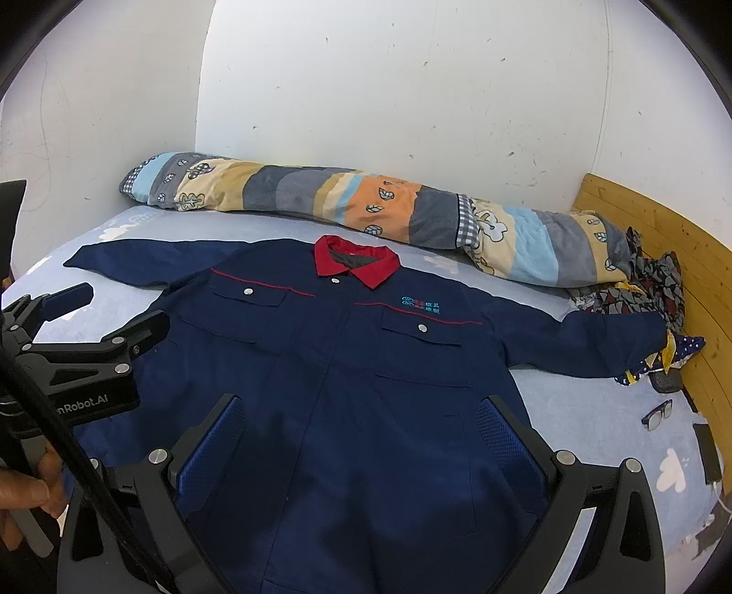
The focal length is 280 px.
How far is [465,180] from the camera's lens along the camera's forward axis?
3.550 ft

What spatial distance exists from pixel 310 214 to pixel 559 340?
67.2 centimetres

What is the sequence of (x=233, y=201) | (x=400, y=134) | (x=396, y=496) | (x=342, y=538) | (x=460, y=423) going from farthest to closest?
(x=400, y=134) → (x=233, y=201) → (x=460, y=423) → (x=396, y=496) → (x=342, y=538)

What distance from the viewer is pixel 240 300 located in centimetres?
40.6

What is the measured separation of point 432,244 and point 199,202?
721 mm

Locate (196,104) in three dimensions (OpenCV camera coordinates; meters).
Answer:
(-0.855, -1.082, 0.955)

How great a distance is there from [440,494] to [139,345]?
261 millimetres

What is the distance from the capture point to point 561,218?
66.7 cm

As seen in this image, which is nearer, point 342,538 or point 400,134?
point 342,538

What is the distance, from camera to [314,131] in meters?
1.039

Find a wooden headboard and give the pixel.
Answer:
(664, 238)

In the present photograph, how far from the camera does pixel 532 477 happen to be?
0.064 m

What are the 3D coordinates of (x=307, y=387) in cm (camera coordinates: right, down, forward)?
(-6.0, 7.9, 29.3)

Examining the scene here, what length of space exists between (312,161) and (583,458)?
4.422ft

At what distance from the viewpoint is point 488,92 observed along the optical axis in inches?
32.14

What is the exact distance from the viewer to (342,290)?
48.0 centimetres

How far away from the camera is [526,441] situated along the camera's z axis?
0.075 meters

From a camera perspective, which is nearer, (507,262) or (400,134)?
(507,262)

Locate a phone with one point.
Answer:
(707, 453)
